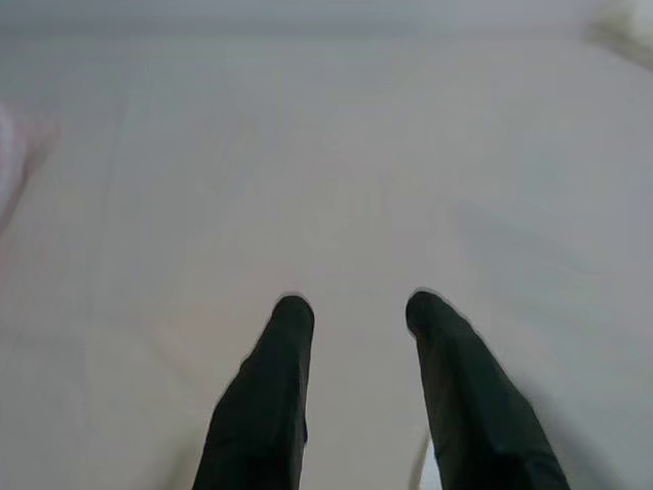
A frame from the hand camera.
the spot at [37, 329] distance to camera: 321 millimetres
closer to camera (the spot at [525, 421] vs the spot at [58, 241]): the spot at [525, 421]
far object the spot at [405, 40] vs the spot at [222, 197]: the spot at [405, 40]
deeper object, the spot at [632, 61] vs the spot at [300, 189]: the spot at [632, 61]
dist the spot at [58, 241] to the spot at [405, 40]: 731 millimetres
3D dist the spot at [37, 329] to the spot at [525, 421]: 362 millimetres
